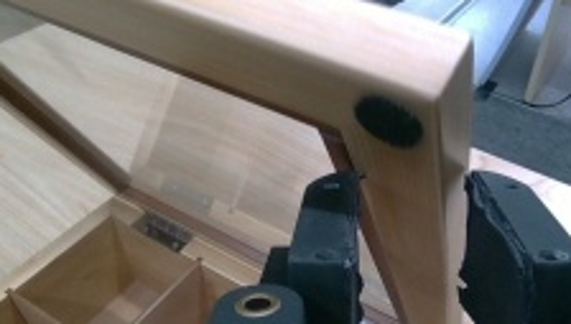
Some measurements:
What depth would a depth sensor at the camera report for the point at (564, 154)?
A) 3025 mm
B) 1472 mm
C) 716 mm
B
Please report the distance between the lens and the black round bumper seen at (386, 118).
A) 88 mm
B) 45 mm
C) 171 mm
A
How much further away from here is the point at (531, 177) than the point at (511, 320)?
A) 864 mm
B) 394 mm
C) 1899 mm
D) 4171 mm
B
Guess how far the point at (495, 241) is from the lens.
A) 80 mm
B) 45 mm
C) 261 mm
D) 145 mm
A
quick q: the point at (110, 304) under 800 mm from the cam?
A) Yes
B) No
A
